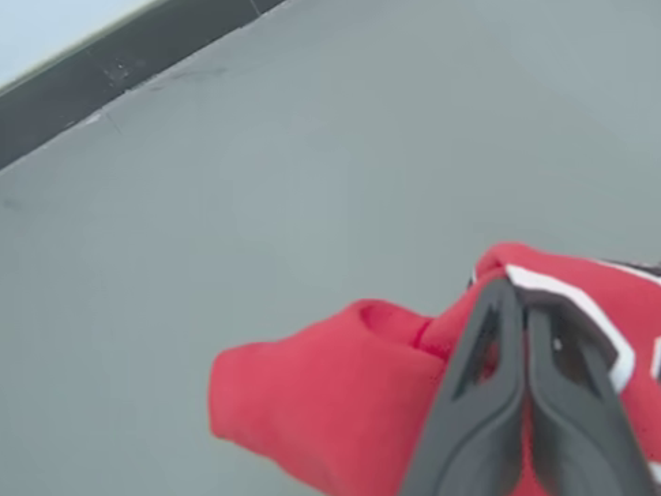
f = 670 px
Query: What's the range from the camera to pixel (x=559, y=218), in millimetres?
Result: The camera is 406 mm from pixel (x=559, y=218).
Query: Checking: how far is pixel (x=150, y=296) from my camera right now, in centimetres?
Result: It's 49.7 cm away.
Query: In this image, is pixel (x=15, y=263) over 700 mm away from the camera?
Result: no
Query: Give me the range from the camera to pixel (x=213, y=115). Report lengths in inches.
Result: Depth: 21.9 in.
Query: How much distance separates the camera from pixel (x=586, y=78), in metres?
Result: Roughly 0.447 m from the viewpoint.
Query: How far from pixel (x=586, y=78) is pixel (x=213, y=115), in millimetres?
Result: Just about 284 mm.
